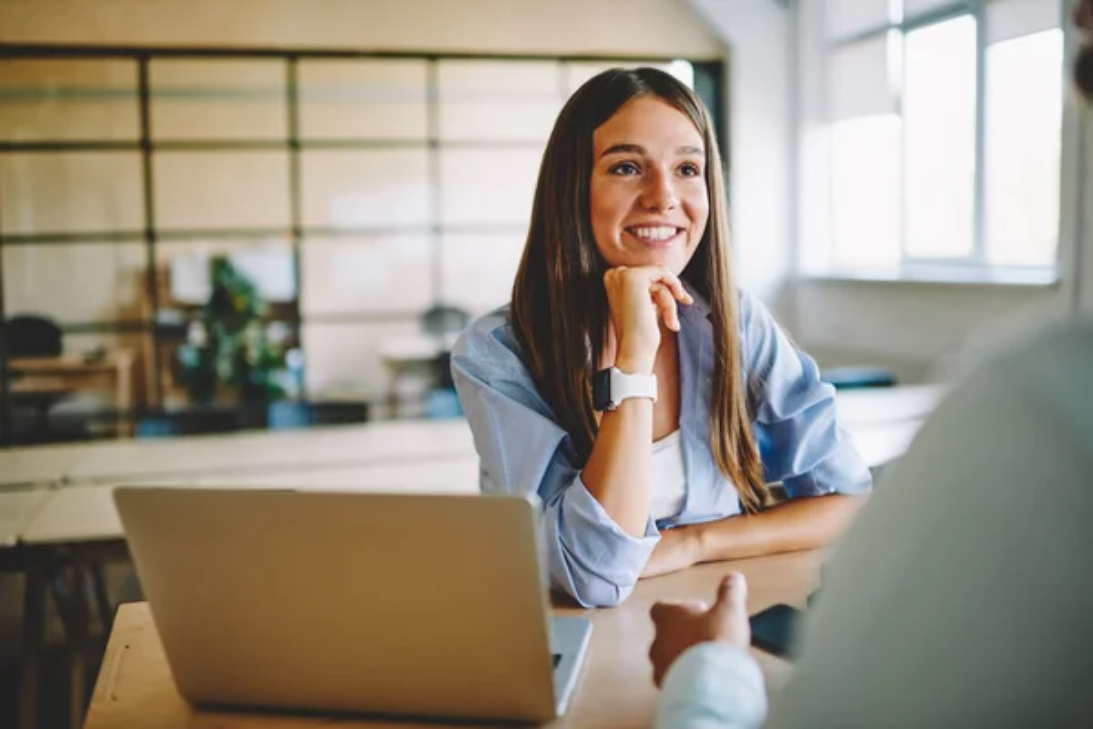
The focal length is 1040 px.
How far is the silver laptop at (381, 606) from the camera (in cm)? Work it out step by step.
Opposite edges: (149, 609), (588, 621)
True size ≈ 34.5 cm
Apparent size = √((588 − 149)² + (621 − 609)²) = 439 px
Depth = focal length × true size ÷ apparent size = 1040 × 34.5 ÷ 439 = 81.7 cm
